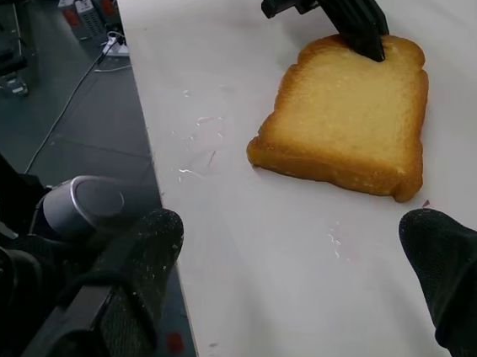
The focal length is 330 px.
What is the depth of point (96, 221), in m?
0.368
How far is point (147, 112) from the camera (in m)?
0.287
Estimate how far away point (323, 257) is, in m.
0.205
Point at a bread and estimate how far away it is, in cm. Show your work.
Location: (344, 125)
Opposite edges: (279, 91), (421, 125)
Size in pixels = √((421 − 279)² + (125 − 91)²) = 146 px
Real size ≈ 10.4 cm
Distance = focal length × real size ÷ size in pixels = 330 × 10.4 ÷ 146 = 23.5 cm
